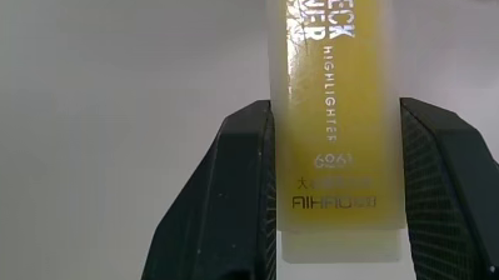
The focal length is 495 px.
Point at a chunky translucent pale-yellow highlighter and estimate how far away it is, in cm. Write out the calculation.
Position in the image: (328, 19)
Edges: (268, 18), (389, 12)
Apparent size = √((389 - 268)² + (18 - 12)²) = 121 px
Real size ≈ 2.2 cm
Distance = focal length · real size / apparent size = 495 · 2.2 / 121 = 9.0 cm
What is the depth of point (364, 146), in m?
0.090
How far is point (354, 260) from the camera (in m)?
0.092
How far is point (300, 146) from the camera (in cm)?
8.9
